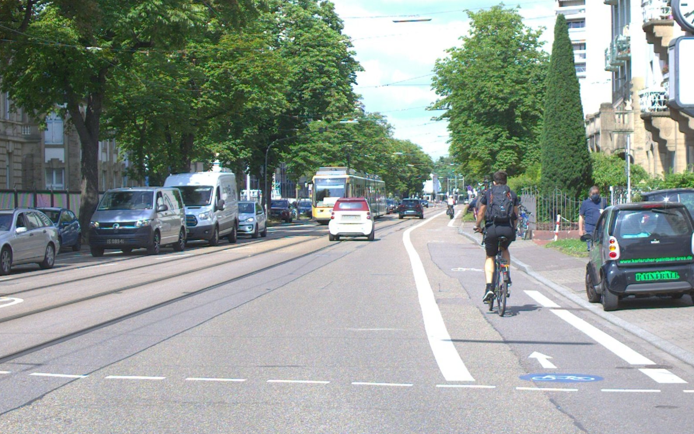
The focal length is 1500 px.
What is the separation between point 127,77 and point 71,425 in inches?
1748

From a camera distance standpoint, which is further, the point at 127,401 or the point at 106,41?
the point at 106,41

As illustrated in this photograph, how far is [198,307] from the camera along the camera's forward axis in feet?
65.9

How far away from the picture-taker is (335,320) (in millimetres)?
18670

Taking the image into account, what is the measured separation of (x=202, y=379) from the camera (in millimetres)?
12548

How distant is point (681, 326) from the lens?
18.0 m

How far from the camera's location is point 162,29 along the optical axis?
163 ft

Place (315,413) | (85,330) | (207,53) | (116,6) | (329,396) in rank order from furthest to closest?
1. (207,53)
2. (116,6)
3. (85,330)
4. (329,396)
5. (315,413)

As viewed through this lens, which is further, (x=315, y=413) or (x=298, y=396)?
(x=298, y=396)

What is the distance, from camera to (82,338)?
15838mm

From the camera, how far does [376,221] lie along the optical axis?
52.6m

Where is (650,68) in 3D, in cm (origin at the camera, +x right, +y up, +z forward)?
(1402, 679, 6908)

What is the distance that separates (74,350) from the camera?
14.8 m

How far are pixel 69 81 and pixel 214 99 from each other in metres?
15.6

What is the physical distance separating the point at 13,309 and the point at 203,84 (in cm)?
5200

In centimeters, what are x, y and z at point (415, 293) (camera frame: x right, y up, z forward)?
(111, -122, 2426)

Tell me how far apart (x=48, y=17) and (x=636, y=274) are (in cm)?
3432

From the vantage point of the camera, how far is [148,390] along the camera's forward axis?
39.0 ft

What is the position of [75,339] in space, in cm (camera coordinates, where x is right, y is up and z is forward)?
(-285, -128, 1571)

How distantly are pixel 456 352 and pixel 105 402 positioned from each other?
4.75 metres

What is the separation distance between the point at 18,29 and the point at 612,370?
3416cm

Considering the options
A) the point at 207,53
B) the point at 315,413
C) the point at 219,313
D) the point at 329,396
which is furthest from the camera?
the point at 207,53

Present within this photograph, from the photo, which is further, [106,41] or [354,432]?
[106,41]
